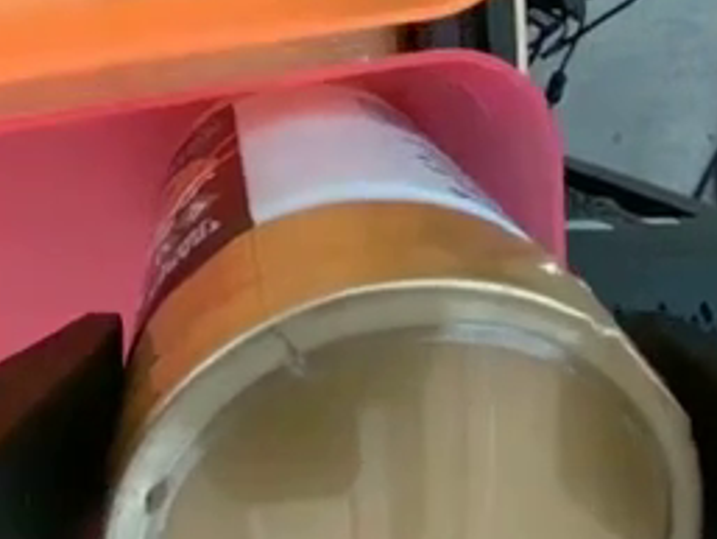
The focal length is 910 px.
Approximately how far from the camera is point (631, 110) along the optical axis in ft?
3.862

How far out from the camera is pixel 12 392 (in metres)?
0.080

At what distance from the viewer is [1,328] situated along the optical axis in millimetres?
195

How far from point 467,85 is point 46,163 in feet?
0.316

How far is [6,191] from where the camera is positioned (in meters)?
0.187

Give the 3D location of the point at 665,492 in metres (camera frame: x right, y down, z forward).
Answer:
(0.029, 0.021, 0.089)

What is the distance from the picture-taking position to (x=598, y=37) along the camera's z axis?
1136 millimetres

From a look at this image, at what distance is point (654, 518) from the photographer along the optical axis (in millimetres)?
90

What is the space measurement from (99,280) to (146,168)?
27 millimetres

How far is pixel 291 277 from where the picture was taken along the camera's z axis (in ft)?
0.280

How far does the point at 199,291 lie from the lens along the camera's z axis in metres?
0.092

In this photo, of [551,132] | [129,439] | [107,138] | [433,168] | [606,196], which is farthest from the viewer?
[606,196]

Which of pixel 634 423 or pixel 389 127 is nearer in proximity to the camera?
pixel 634 423

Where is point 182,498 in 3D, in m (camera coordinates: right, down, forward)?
(-0.016, 0.020, 0.082)

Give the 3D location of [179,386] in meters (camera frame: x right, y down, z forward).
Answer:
(-0.016, 0.010, 0.079)

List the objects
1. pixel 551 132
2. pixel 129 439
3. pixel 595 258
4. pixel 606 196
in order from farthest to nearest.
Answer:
pixel 606 196 > pixel 595 258 > pixel 551 132 > pixel 129 439

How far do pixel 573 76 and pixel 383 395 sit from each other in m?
1.120

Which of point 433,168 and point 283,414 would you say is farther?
point 433,168

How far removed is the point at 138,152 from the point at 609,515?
0.437ft

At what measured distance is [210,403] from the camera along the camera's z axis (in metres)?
0.080

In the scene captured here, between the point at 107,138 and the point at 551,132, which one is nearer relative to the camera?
the point at 551,132

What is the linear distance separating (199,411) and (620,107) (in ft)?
3.831

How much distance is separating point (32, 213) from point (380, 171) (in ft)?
0.359
